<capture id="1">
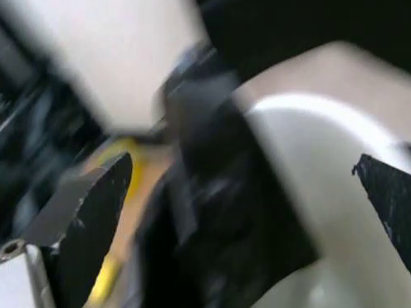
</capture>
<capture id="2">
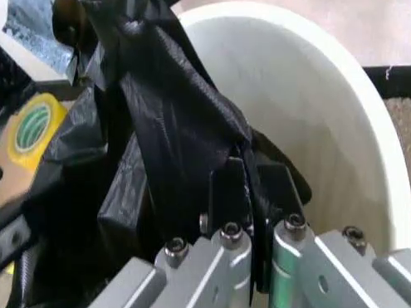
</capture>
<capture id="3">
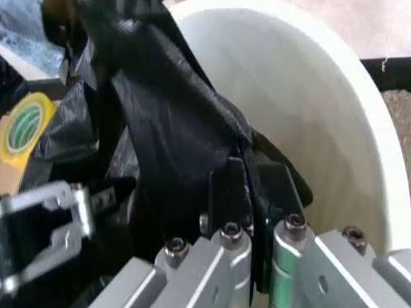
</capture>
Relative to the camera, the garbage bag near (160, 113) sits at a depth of 5.2 inches.
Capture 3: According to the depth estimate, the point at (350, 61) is 6.3 inches from the camera.
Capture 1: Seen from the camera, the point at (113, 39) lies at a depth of 22.4 inches.
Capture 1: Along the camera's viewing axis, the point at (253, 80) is 19.2 inches out.
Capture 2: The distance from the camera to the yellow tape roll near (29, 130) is 22.6 inches.
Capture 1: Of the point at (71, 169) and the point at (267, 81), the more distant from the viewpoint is the point at (71, 169).
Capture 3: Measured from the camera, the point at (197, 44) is 9.5 inches away.
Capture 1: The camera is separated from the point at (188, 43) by 19.4 inches.
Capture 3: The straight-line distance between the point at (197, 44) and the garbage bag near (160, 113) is 4.9 inches.
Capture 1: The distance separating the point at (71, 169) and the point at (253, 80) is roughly 26.5 inches.
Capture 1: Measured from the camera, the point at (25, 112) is 38.9 inches away.
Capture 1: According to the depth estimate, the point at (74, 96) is 38.6 inches from the camera.
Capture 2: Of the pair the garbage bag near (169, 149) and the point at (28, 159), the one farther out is the point at (28, 159).
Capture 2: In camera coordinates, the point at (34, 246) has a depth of 7.9 inches.
